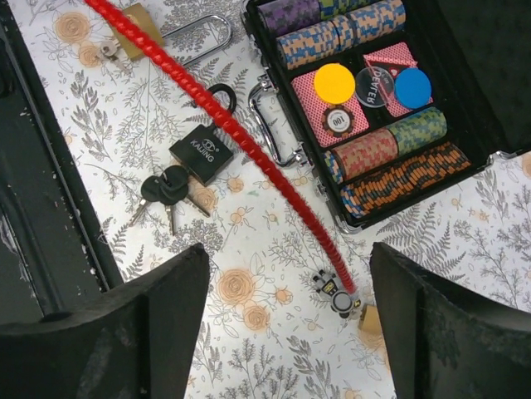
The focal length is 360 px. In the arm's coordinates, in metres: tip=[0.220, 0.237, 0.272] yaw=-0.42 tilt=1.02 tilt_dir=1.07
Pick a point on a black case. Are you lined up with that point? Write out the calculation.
Black case: pixel (526, 61)
Spot straight below the gripper: (264, 251)
Offset right in the image ≈ 0.281 m
Offset up in the image ≈ 0.200 m
Image right, in the arm's axes = (cos(yaw), sin(yaw)) = (cos(-0.42), sin(-0.42)) = (0.913, -0.408)
Image up, in the arm's axes = (-sin(yaw), cos(yaw)) = (0.408, 0.913)
Move = offset right * image right + offset up * image up = 0.281 * (0.913, -0.408) + 0.200 * (0.408, 0.913) = (0.338, 0.068) m
New position = tip + move = (0.220, 0.237) + (0.338, 0.068) = (0.558, 0.305) m
Distance to move = sqrt(0.338^2 + 0.068^2) = 0.345 m
Lined up (within 0.02 m)? 0.345 >= 0.02, so no
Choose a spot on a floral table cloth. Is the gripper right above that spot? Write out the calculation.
Floral table cloth: pixel (528, 230)
Spot straight below the gripper: (264, 251)
Offset right in the image ≈ 0.344 m
Offset up in the image ≈ 0.023 m
Image right, in the arm's axes = (cos(yaw), sin(yaw)) = (cos(-0.42), sin(-0.42)) = (0.913, -0.408)
Image up, in the arm's axes = (-sin(yaw), cos(yaw)) = (0.408, 0.913)
Move = offset right * image right + offset up * image up = 0.344 * (0.913, -0.408) + 0.023 * (0.408, 0.913) = (0.323, -0.119) m
New position = tip + move = (0.220, 0.237) + (0.323, -0.119) = (0.543, 0.118) m
Distance to move = sqrt(0.323^2 + (-0.119)^2) = 0.344 m
Lined up (within 0.02 m)? 0.344 >= 0.02, so no
